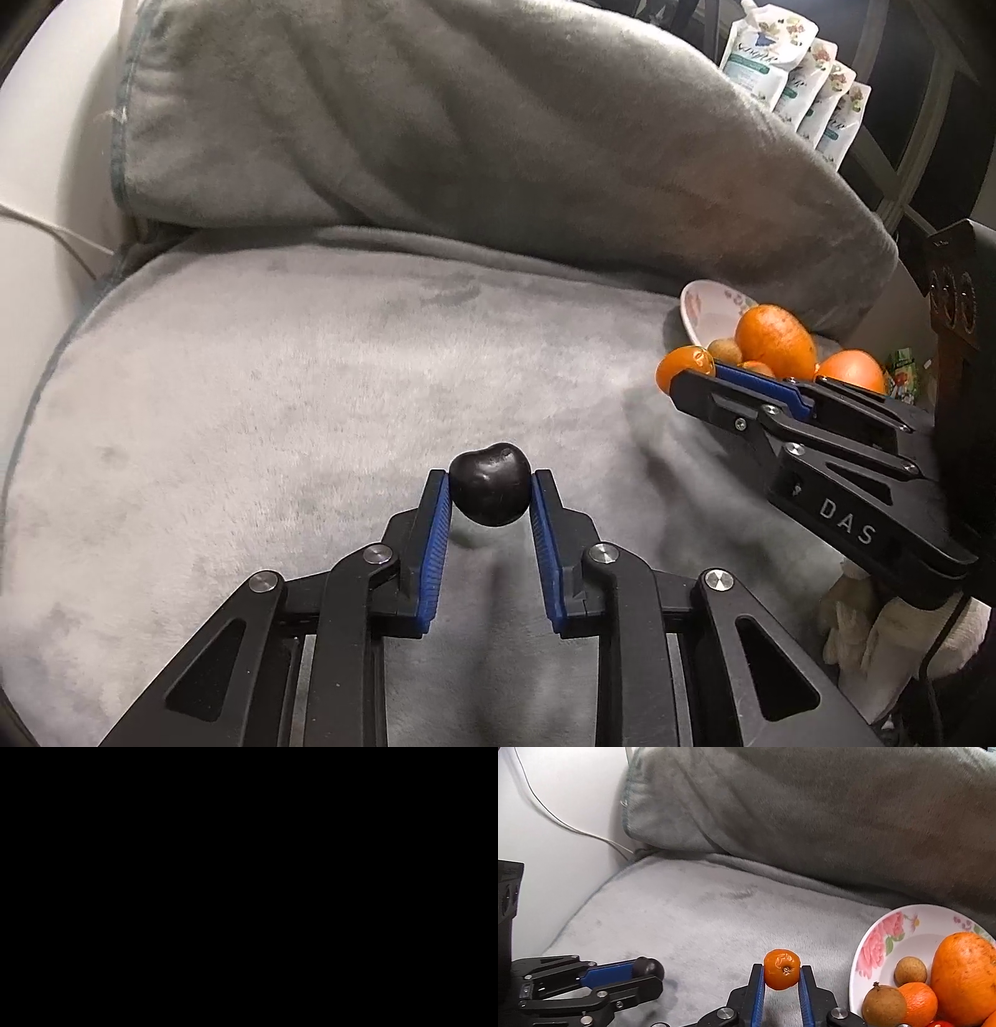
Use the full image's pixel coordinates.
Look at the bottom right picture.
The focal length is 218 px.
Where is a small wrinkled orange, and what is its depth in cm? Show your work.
Position in the image: (781, 975)
Opposite edges: (782, 948), (782, 990)
Size in pixels = 990 - 948 = 42 px
Actual size ~ 2.3 cm
Depth = focal length * actual size / size in pixels = 218 * 2.3 / 42 = 11.9 cm
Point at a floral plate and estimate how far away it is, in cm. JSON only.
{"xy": [884, 937], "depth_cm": 16.1}
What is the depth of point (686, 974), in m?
0.174
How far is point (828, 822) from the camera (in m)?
0.184
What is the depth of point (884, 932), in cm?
16.2
